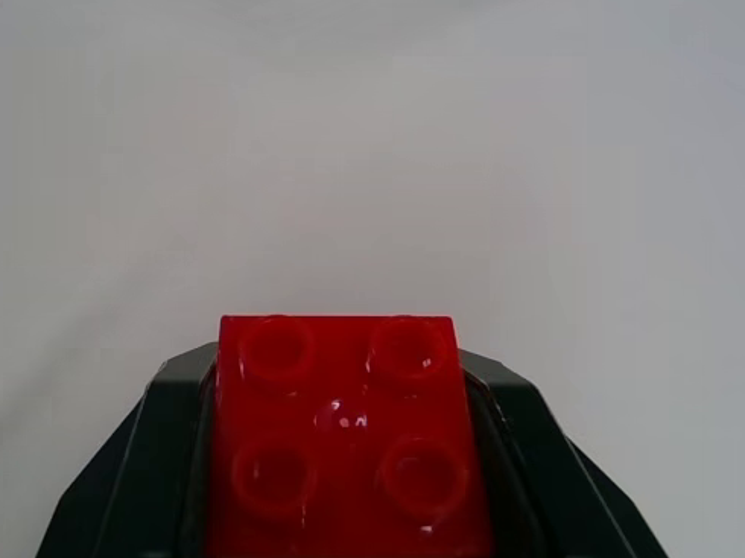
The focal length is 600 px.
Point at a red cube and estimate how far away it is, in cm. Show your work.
Location: (350, 507)
Opposite edges: (210, 466), (478, 466)
Apparent size = 478 − 210 = 268 px
Physical size ≈ 3.1 cm
Depth = focal length × physical size ÷ apparent size = 600 × 3.1 ÷ 268 = 6.9 cm
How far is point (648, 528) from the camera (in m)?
0.058
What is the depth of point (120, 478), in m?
0.061
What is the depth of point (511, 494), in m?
0.062
